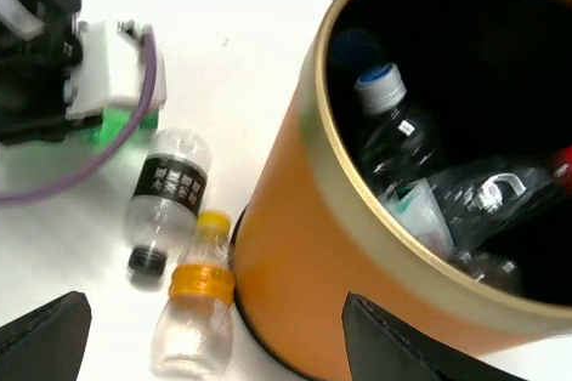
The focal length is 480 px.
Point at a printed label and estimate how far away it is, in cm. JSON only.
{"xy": [169, 178], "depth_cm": 42.0}
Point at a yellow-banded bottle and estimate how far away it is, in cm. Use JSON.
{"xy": [193, 333], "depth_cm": 38.3}
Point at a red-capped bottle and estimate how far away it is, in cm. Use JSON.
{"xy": [466, 203], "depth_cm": 31.5}
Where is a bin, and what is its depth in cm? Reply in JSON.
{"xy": [507, 45], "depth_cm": 31.4}
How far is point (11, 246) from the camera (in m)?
0.438
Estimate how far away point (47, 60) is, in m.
0.317
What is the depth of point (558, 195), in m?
0.303
